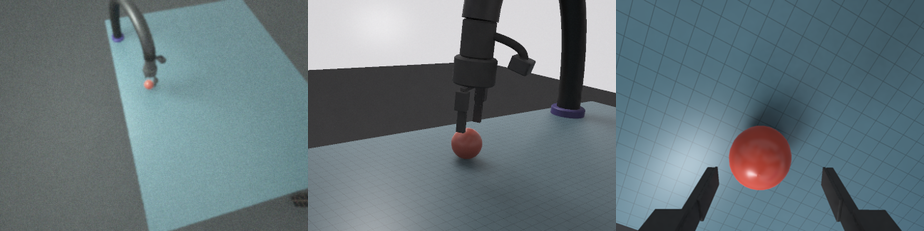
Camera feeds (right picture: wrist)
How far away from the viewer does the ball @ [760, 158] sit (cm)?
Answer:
13.3
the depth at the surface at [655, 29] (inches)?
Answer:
6.1
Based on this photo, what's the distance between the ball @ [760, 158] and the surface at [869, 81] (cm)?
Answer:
12.8
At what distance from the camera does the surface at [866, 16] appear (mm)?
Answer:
154
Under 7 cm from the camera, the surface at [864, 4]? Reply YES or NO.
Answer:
NO.
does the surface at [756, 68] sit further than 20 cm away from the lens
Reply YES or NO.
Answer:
NO.
